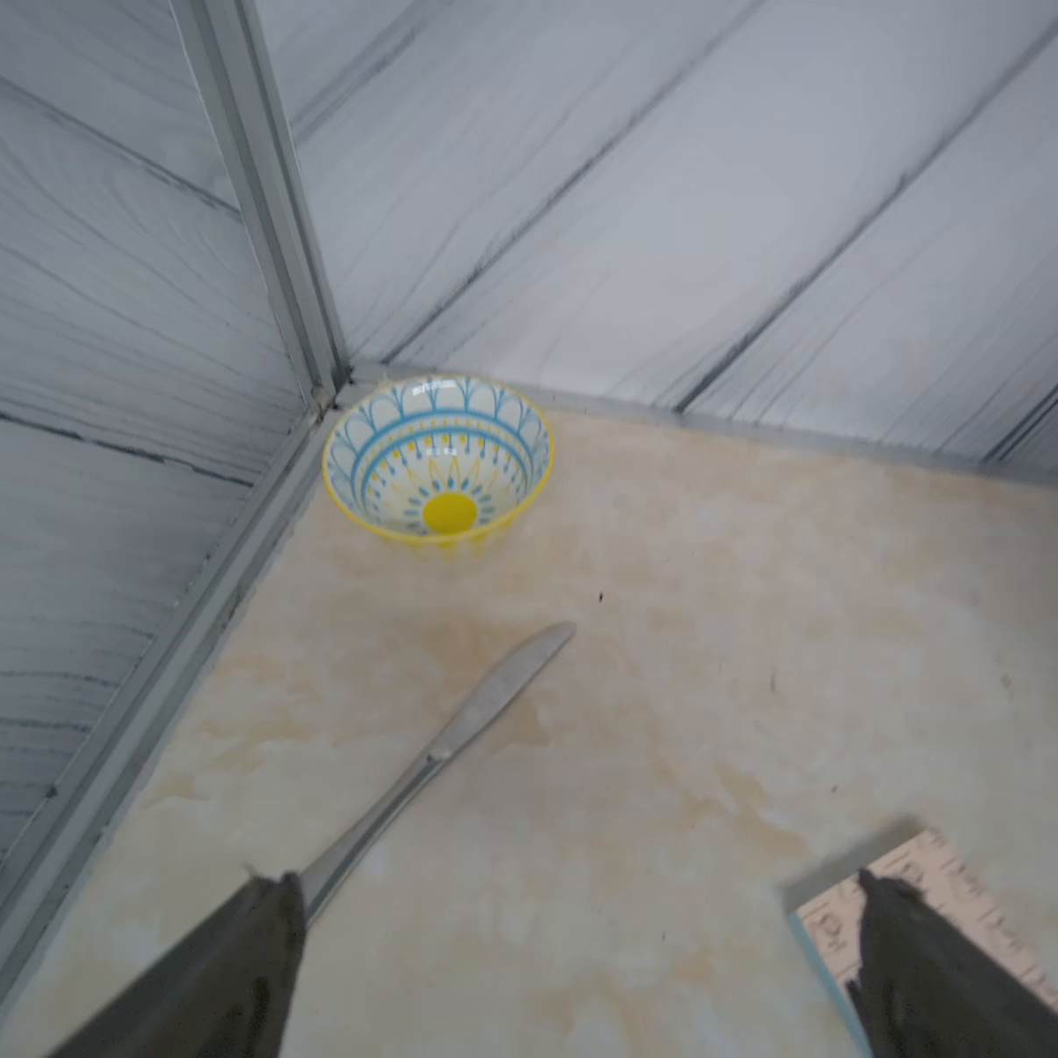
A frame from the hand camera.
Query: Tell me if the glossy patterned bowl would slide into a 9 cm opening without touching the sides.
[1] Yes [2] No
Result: [2]
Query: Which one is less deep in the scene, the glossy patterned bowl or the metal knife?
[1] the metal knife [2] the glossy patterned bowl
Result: [1]
